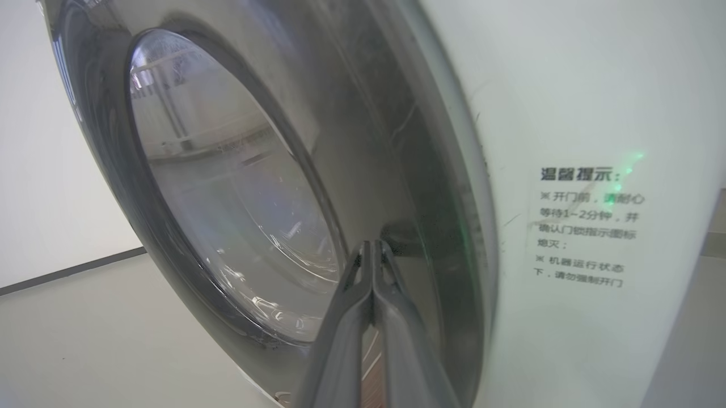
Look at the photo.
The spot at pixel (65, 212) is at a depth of 111 centimeters.
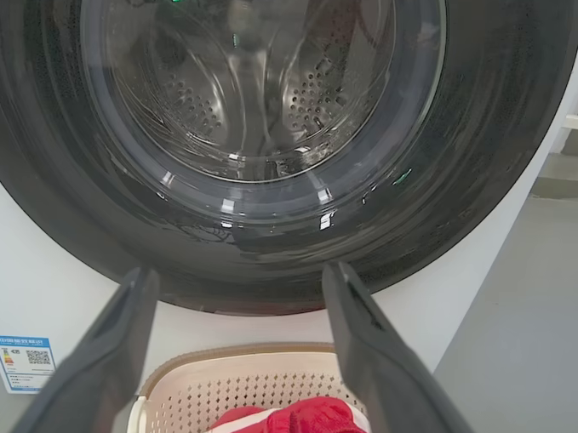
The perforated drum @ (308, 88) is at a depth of 37 centimeters.
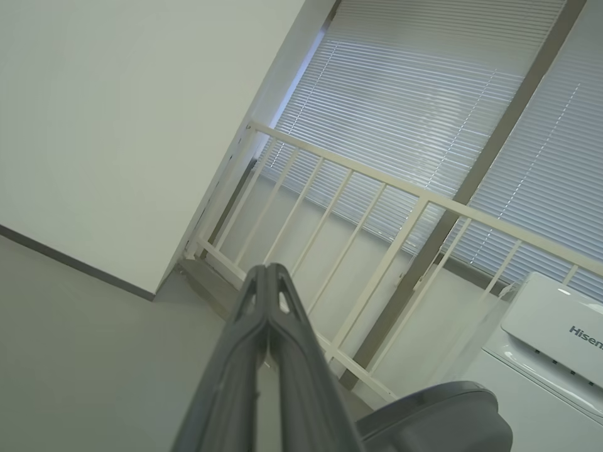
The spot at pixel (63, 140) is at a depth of 104 centimeters.
